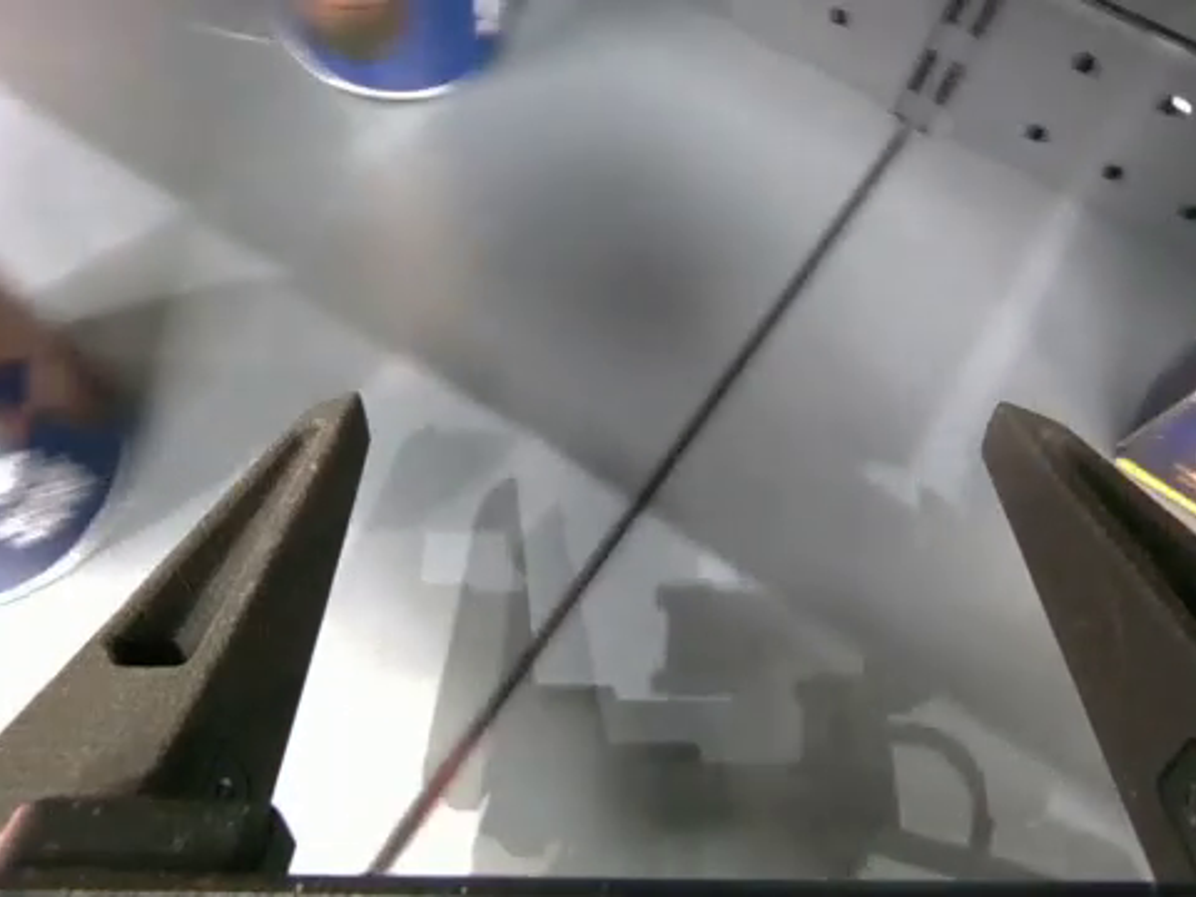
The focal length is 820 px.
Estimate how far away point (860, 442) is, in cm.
20.8
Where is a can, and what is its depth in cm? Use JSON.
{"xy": [387, 48], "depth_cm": 23.1}
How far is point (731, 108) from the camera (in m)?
0.254
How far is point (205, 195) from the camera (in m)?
0.236
